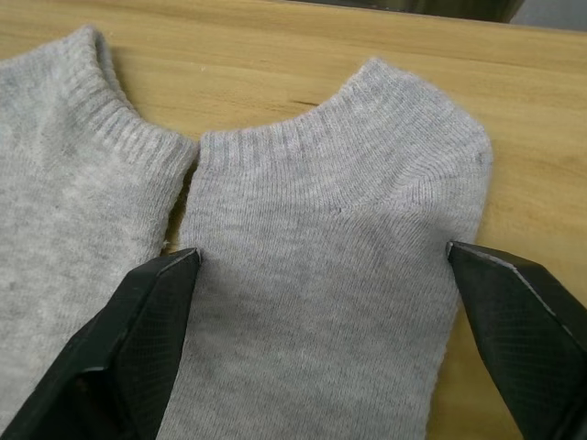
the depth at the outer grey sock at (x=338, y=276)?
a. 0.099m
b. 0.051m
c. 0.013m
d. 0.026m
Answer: a
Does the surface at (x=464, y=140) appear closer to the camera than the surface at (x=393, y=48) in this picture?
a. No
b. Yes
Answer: b
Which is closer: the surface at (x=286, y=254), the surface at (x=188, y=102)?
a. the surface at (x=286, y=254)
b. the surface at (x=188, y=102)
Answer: a
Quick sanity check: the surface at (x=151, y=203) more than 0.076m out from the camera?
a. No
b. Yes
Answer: b
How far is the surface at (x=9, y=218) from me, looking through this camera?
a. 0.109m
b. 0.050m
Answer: a
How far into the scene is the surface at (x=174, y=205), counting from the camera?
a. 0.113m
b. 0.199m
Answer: a
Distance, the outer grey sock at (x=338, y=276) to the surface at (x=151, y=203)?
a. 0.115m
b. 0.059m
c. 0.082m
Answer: b
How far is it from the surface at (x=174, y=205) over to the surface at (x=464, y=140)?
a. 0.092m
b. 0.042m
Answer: a
